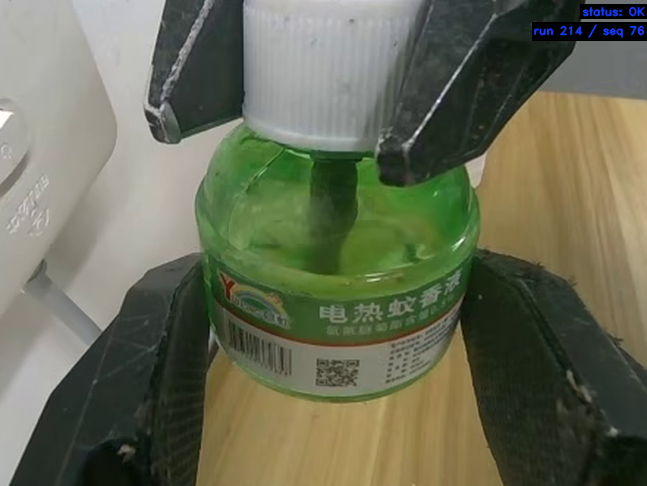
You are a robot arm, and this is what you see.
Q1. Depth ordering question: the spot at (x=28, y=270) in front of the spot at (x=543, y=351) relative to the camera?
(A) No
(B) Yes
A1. (A)

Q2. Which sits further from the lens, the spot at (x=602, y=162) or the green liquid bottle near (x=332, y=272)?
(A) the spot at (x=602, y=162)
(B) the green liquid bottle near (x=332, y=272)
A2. (A)

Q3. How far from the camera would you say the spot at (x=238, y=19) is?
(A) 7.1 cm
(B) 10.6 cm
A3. (A)

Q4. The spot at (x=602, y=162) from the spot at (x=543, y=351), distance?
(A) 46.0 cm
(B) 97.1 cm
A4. (A)

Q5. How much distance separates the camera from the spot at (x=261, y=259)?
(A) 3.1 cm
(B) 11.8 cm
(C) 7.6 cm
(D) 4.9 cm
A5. (C)

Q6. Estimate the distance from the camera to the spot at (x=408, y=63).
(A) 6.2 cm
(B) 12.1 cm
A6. (A)

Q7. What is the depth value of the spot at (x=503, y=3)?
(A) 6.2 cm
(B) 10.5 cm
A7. (A)

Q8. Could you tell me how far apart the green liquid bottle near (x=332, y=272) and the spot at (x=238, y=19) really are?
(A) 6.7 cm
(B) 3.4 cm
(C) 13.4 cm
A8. (B)

